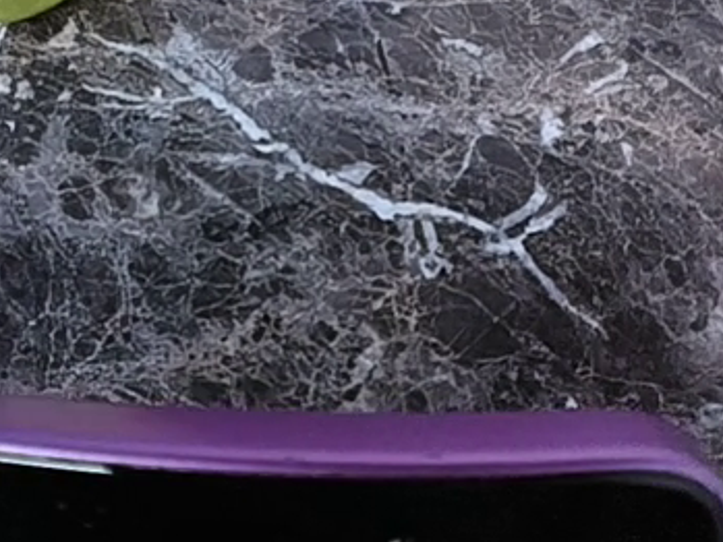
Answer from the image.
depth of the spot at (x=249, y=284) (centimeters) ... 24.0
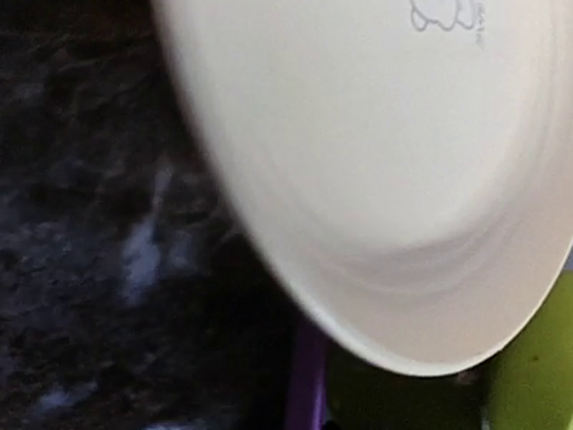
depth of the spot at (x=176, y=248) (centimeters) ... 9.2
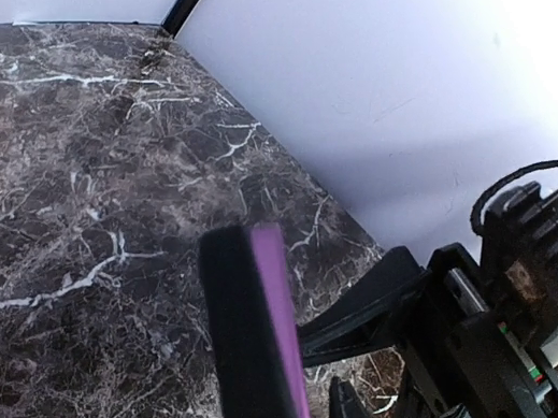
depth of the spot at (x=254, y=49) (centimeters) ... 67.3
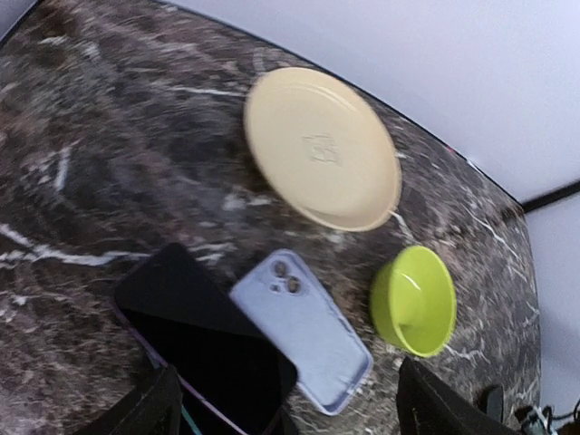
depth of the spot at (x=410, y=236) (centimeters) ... 38.0
